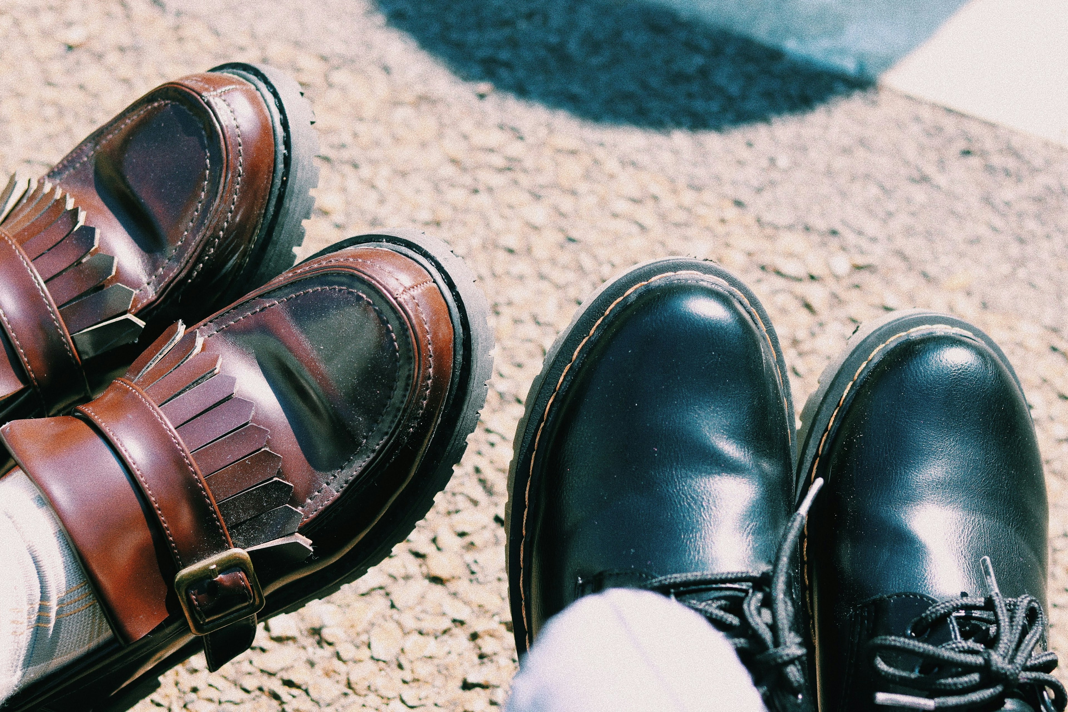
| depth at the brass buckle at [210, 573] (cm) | 34.9 |
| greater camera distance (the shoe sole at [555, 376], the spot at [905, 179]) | spot at [905, 179] |
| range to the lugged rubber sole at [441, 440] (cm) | 41.3 |
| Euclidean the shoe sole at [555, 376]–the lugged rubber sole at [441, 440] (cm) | 5.1 |
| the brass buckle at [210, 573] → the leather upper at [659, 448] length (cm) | 16.3 |
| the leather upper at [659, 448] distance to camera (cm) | 39.9 |
